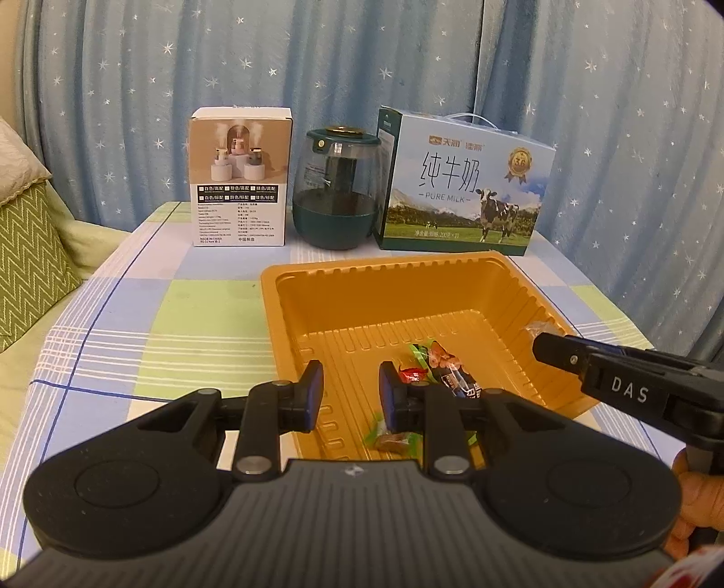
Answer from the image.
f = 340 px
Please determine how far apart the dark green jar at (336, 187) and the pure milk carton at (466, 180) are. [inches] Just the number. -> 7.5
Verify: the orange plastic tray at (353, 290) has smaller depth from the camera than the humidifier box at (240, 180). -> yes
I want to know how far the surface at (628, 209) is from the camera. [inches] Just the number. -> 24.5
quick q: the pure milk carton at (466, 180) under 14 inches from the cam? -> no
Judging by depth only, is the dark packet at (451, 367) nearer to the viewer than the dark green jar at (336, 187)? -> yes
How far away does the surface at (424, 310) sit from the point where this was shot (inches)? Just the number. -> 14.1
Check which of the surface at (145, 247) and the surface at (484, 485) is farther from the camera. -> surface at (145, 247)
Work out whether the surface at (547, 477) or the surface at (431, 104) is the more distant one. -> surface at (431, 104)
